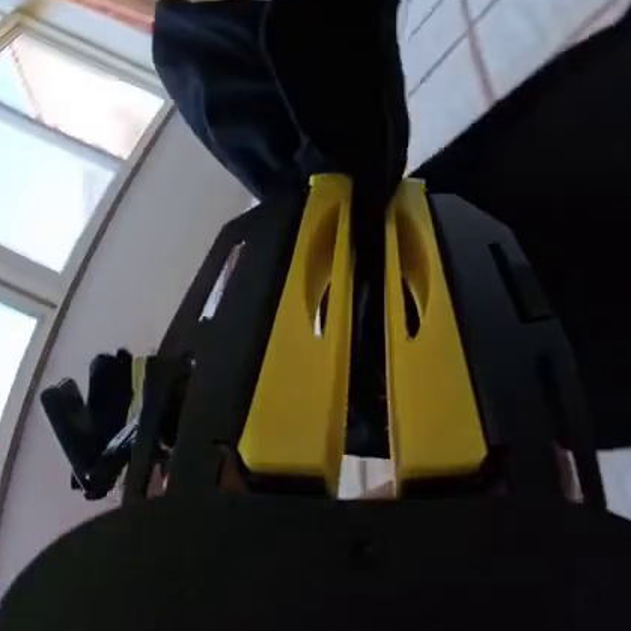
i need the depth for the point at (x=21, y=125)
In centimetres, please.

Approximately 190.8 centimetres.

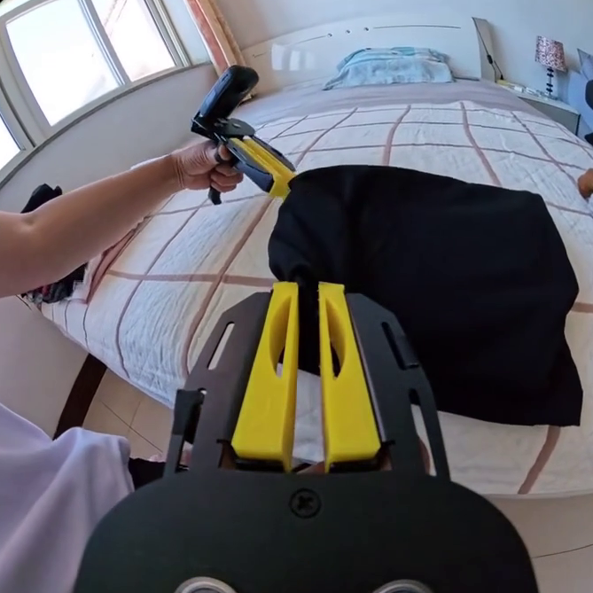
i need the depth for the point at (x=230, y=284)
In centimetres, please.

Approximately 34.4 centimetres.

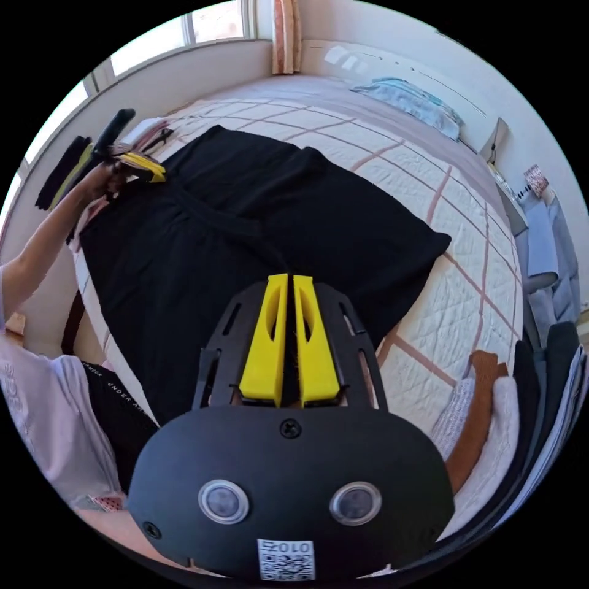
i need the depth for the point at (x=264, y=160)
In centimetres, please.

Approximately 31.8 centimetres.

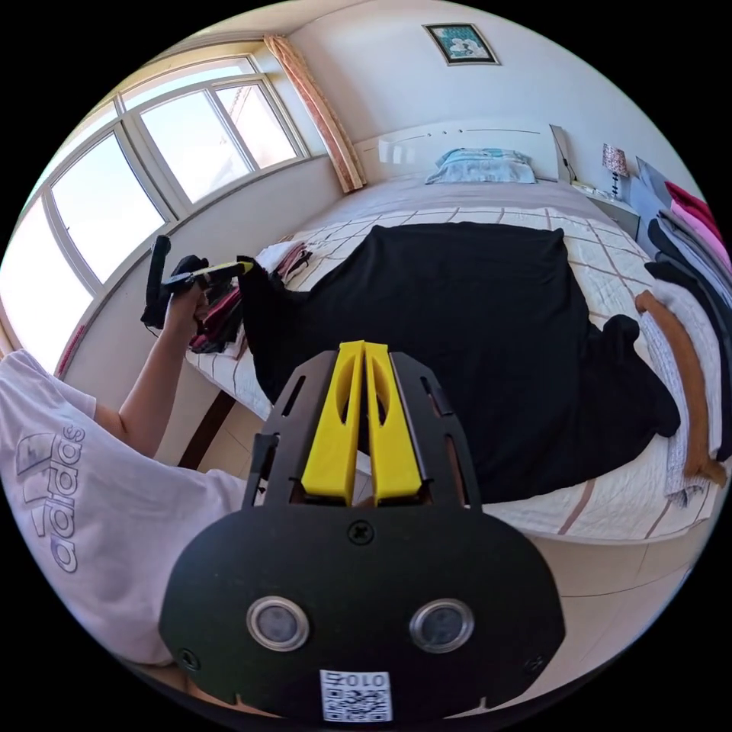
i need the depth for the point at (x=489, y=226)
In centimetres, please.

Approximately 59.5 centimetres.

